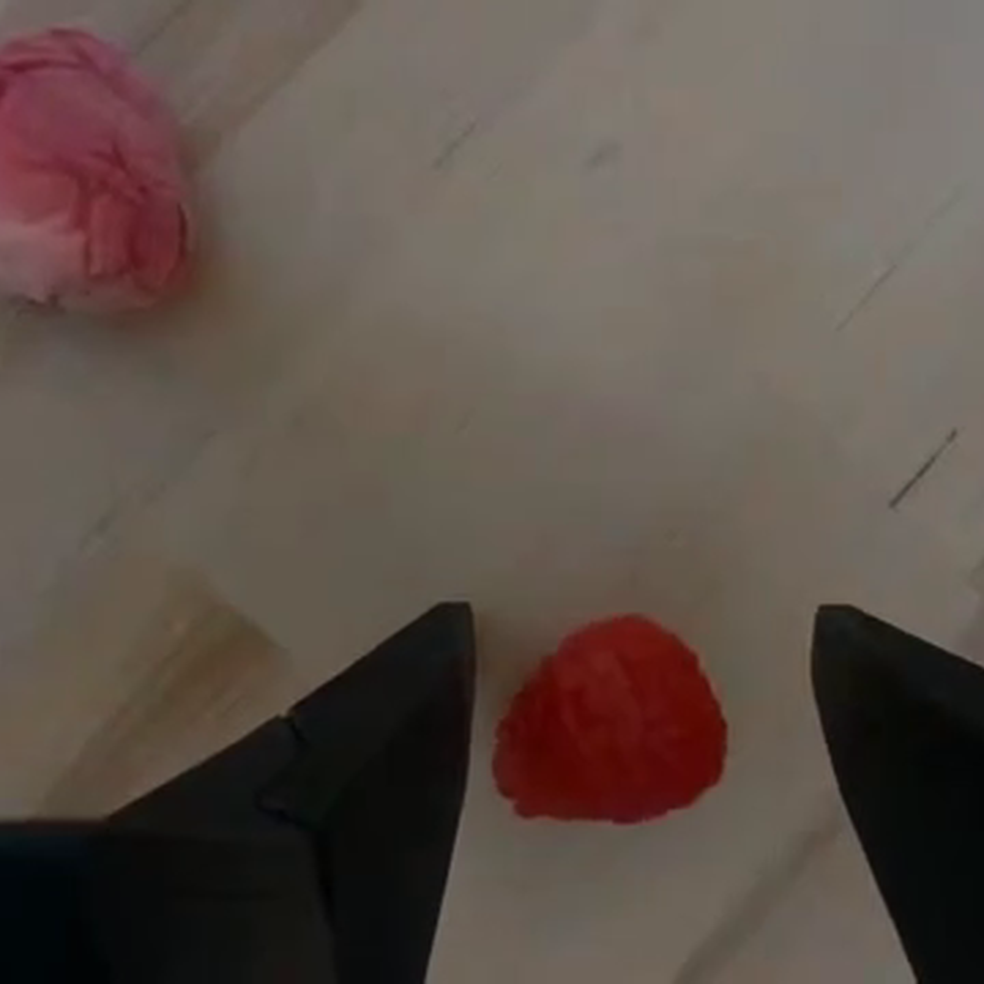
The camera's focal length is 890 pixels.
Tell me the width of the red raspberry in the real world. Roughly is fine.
Around 1 inch.

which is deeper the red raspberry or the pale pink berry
The red raspberry.

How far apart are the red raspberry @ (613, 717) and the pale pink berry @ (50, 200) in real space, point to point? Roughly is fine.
Around 3 inches.

